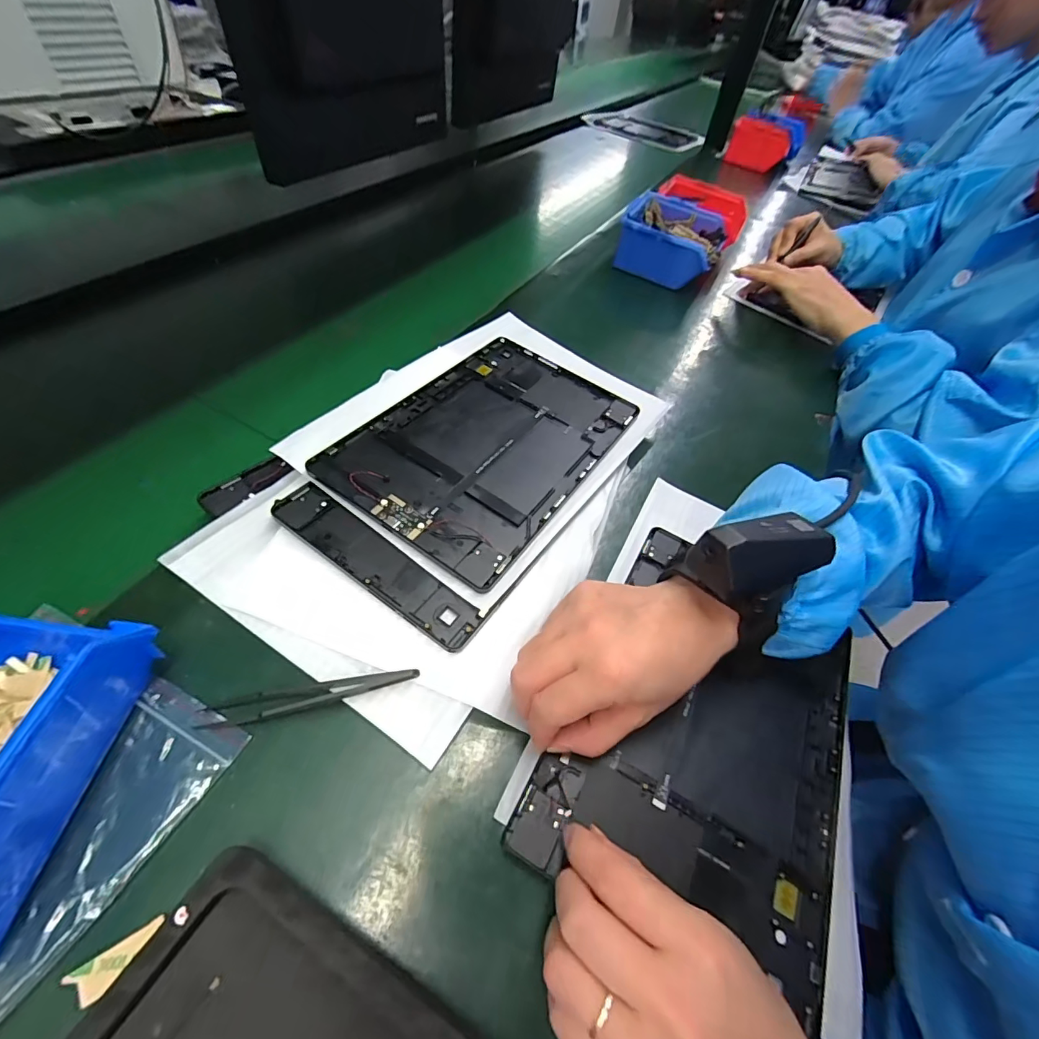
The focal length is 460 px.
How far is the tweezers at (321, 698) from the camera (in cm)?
25.4
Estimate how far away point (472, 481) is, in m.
0.37
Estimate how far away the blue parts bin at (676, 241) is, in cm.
64.9
